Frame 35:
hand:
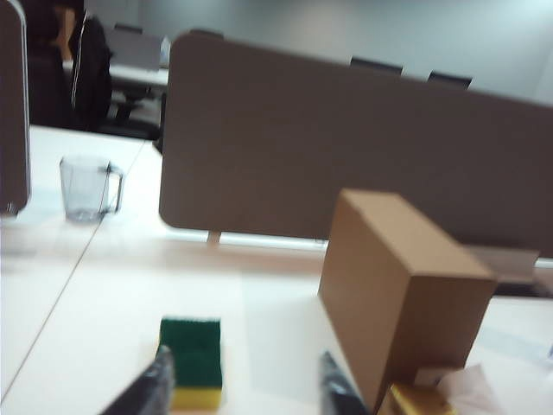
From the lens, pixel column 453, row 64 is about 413.5 cm away.
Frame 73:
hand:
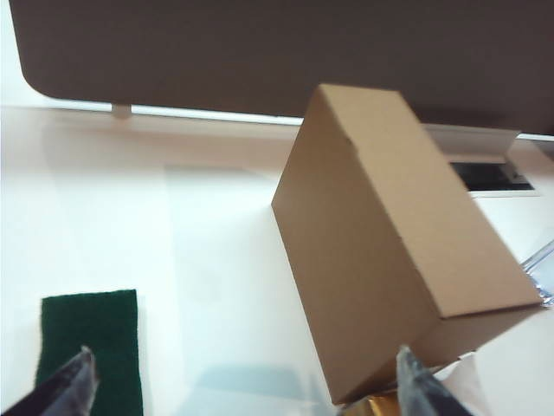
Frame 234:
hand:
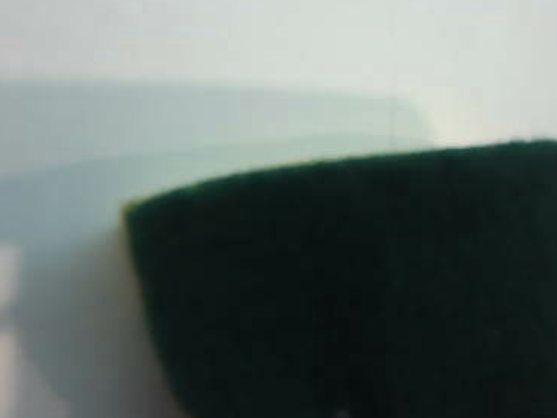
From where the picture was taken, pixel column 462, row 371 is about 9.1 cm away.
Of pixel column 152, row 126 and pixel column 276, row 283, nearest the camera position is pixel column 276, row 283.
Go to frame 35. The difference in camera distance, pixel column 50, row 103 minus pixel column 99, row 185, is 140.0 cm.
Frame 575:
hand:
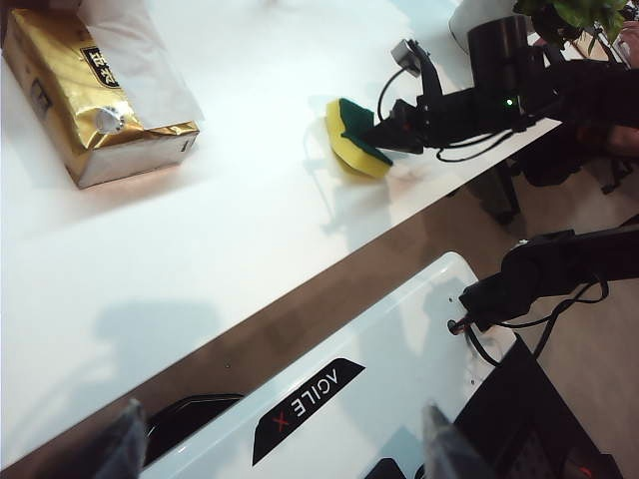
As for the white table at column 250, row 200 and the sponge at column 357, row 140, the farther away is the sponge.
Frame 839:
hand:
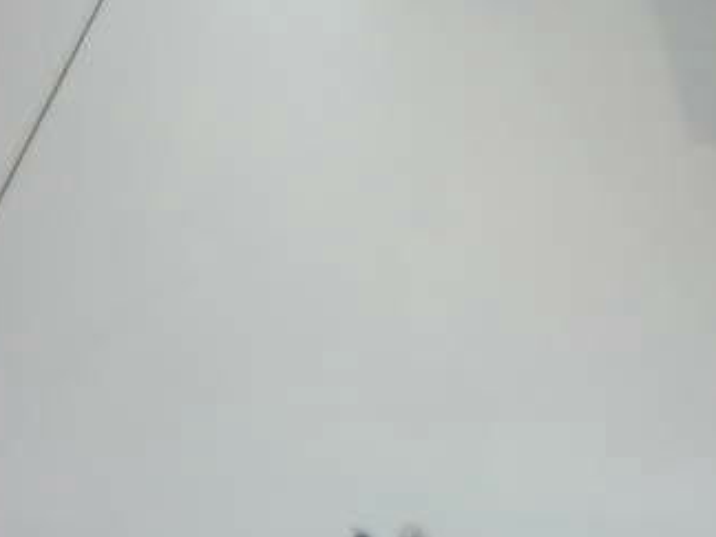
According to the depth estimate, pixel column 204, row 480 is 25.5 cm from the camera.
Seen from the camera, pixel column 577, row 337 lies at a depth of 27.8 cm.
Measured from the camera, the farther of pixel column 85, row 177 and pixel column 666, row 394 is pixel column 85, row 177.
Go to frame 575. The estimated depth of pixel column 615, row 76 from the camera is 41.2 cm.
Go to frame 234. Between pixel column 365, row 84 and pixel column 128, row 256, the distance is 5.1 cm.
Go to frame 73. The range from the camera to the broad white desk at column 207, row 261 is 40.5 cm.
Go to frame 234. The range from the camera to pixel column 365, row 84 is 12.6 cm.
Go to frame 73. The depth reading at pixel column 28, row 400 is 7.8 cm.
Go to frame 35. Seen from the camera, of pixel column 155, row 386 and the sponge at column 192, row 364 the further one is the sponge at column 192, row 364.
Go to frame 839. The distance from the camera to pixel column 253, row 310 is 29.6 cm.
